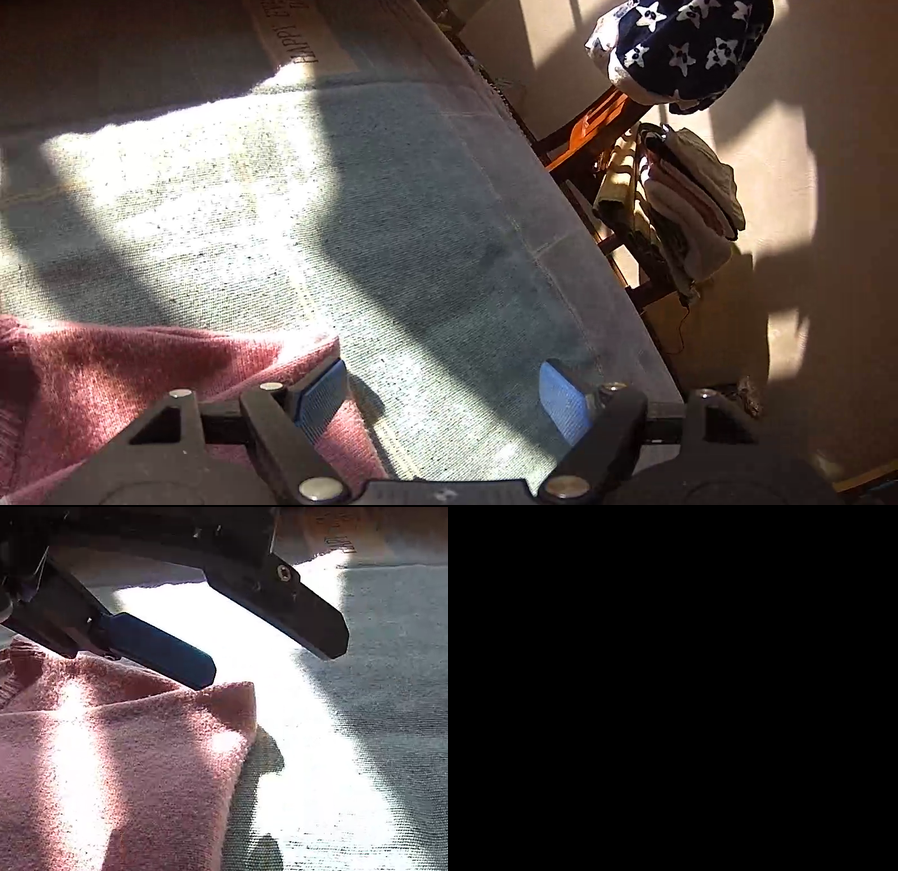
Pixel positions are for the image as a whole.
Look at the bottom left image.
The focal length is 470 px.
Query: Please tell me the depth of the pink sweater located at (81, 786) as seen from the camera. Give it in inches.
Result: 8.7 inches.
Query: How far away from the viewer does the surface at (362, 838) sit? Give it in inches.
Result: 7.7 inches.
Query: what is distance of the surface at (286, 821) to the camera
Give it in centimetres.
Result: 20.5 centimetres.
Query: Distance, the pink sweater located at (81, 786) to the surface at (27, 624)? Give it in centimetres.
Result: 8.4 centimetres.
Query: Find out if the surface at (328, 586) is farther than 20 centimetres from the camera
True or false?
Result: True.
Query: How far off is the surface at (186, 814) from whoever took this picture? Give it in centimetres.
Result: 19.8 centimetres.
